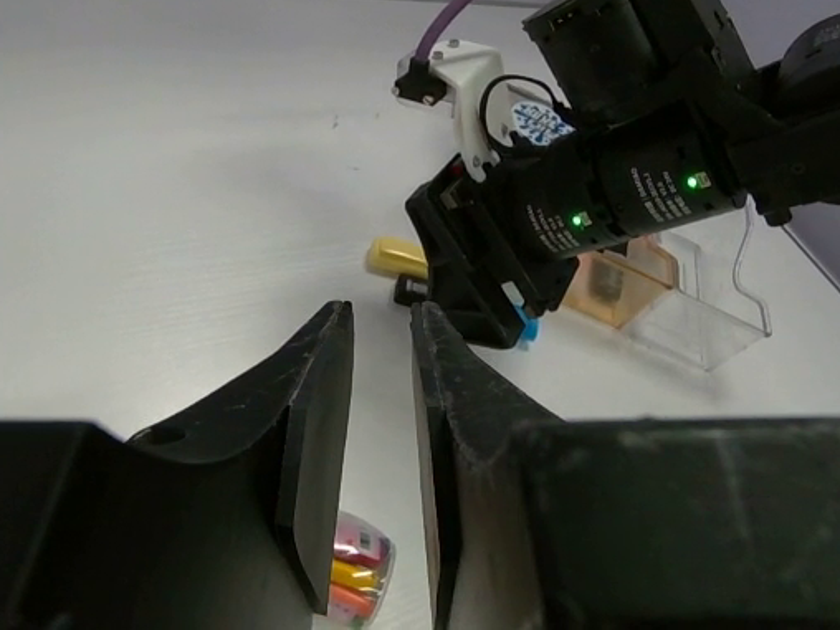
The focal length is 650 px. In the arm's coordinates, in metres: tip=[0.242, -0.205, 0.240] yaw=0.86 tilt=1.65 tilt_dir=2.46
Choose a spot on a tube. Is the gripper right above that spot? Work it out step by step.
Tube: pixel (351, 576)
Where the gripper would land: (236, 590)
Offset right in the picture ≈ 0.045 m
Offset up in the picture ≈ -0.001 m
Picture right, in the arm's axes = (cos(yaw), sin(yaw)) = (cos(0.86), sin(0.86)) = (0.652, 0.758)
Picture up, in the arm's axes = (-sin(yaw), cos(yaw)) = (-0.758, 0.652)
Move = offset right · picture right + offset up · picture up = 0.045 · (0.652, 0.758) + (-0.001) · (-0.758, 0.652) = (0.030, 0.033) m
New position = tip + move = (0.242, -0.205) + (0.030, 0.033) = (0.272, -0.172) m
Distance to move = √(0.030² + 0.033²) = 0.045 m
Lined up (within 0.02 m)? 0.045 ≥ 0.02, so no
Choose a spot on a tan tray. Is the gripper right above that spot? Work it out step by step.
Tan tray: pixel (629, 286)
Where the gripper would land: (236, 590)
Offset right in the picture ≈ 0.239 m
Offset up in the picture ≈ 0.210 m
Picture right, in the arm's axes = (cos(yaw), sin(yaw)) = (cos(0.86), sin(0.86)) = (0.652, 0.758)
Picture up, in the arm's axes = (-sin(yaw), cos(yaw)) = (-0.758, 0.652)
Move = offset right · picture right + offset up · picture up = 0.239 · (0.652, 0.758) + 0.210 · (-0.758, 0.652) = (-0.003, 0.318) m
New position = tip + move = (0.242, -0.205) + (-0.003, 0.318) = (0.239, 0.113) m
Distance to move = √((-0.003)² + 0.318²) = 0.318 m
Lined up (within 0.02 m)? 0.318 ≥ 0.02, so no
